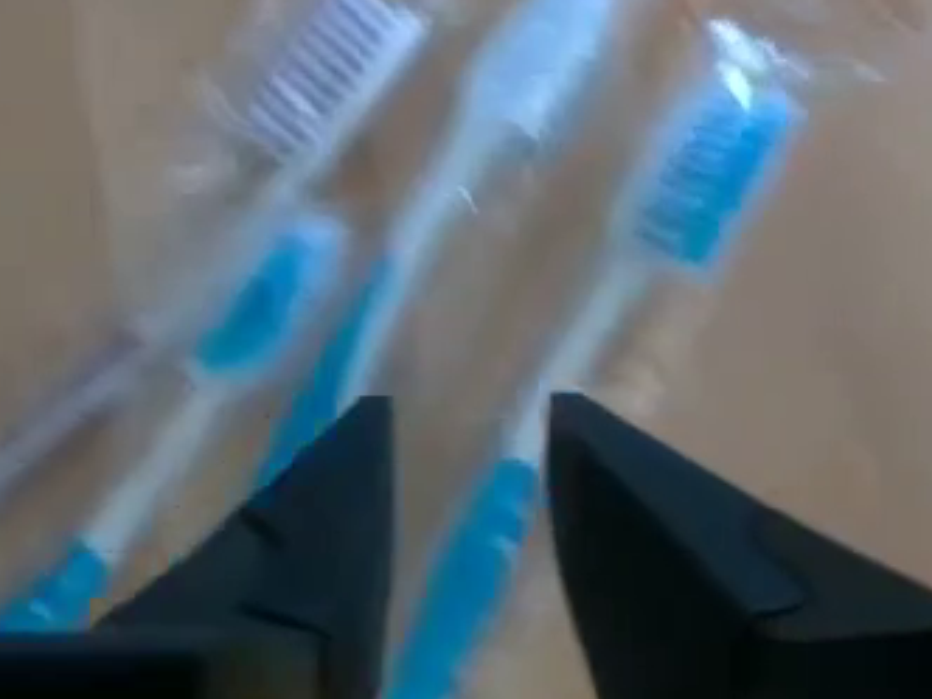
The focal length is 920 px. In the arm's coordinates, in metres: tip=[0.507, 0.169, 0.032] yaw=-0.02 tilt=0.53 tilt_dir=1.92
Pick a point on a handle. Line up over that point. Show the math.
Handle: at (470, 576)
Spot straight below the gripper: (511, 433)
Error right in the image ≈ -0.007 m
Error up in the image ≈ -0.022 m
Image right, in the arm's axes = (cos(yaw), sin(yaw)) = (cos(-0.02), sin(-0.02)) = (1.000, -0.020)
Image up, in the arm's axes = (-sin(yaw), cos(yaw)) = (0.020, 1.000)
Move = error right × image right + error up × image up = -0.007 × (1.000, -0.020) + (-0.022) × (0.020, 1.000) = (-0.007, -0.022) m
Goal = tip + move = (0.507, 0.169) + (-0.007, -0.022) = (0.500, 0.147) m
Length of the move = √((-0.007)² + (-0.022)²) = 0.023 m
Already lined up (within 0.02 m)? 0.023 ≥ 0.02, so no
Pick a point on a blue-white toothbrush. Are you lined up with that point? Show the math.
Blue-white toothbrush: at (537, 60)
Spot straight below the gripper: (511, 433)
Error right in the image ≈ 0.005 m
Error up in the image ≈ 0.058 m
Image right, in the arm's axes = (cos(yaw), sin(yaw)) = (cos(-0.02), sin(-0.02)) = (1.000, -0.020)
Image up, in the arm's axes = (-sin(yaw), cos(yaw)) = (0.020, 1.000)
Move = error right × image right + error up × image up = 0.005 × (1.000, -0.020) + 0.058 × (0.020, 1.000) = (0.006, 0.058) m
Goal = tip + move = (0.507, 0.169) + (0.006, 0.058) = (0.513, 0.227) m
Length of the move = √(0.006² + 0.058²) = 0.058 m
Lined up (within 0.02 m)? 0.058 ≥ 0.02, so no
